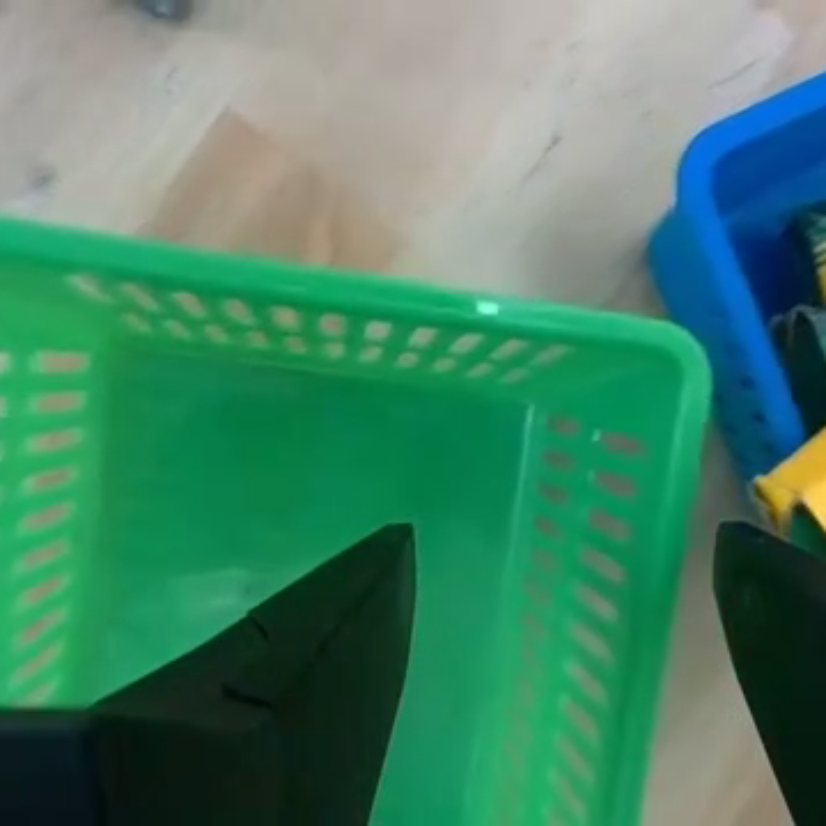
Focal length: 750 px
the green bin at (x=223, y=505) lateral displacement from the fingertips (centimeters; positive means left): +7
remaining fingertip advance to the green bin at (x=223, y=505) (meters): 0.04
